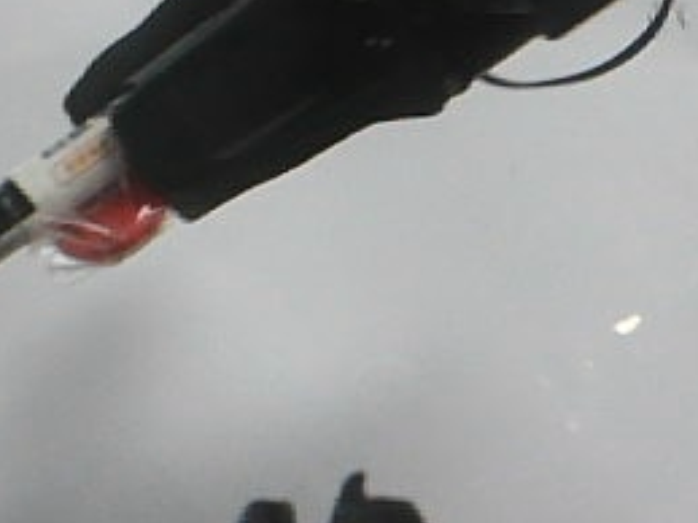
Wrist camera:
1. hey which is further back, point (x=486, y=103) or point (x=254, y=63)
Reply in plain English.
Probably point (x=486, y=103).
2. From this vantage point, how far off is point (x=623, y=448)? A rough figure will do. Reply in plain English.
Approximately 62 cm.
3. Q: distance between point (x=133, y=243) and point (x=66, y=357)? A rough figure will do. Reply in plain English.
Looks like 15 cm.
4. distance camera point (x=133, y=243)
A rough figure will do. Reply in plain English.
I'd estimate 31 cm.
